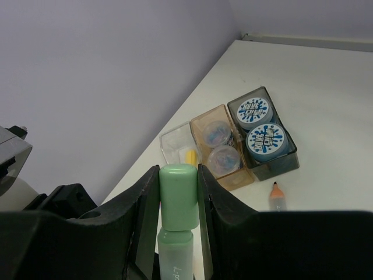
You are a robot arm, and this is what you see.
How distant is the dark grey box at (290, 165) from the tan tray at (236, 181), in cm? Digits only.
9
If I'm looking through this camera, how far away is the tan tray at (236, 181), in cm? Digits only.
41
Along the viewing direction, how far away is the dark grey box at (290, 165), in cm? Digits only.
38
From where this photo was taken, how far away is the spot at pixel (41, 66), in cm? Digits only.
43
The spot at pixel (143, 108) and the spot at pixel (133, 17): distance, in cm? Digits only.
21
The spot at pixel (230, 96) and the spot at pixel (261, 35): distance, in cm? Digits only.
24
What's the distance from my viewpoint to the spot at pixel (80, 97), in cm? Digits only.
50
